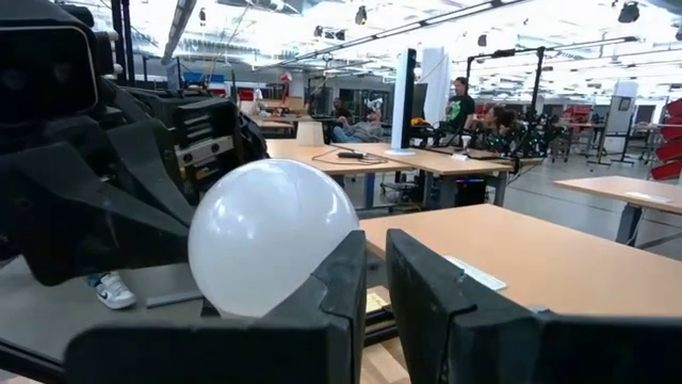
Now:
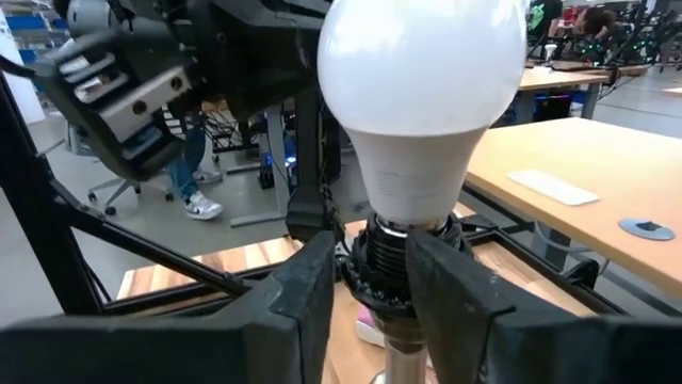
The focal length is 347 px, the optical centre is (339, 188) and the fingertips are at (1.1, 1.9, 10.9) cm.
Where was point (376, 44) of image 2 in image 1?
[239, 230]
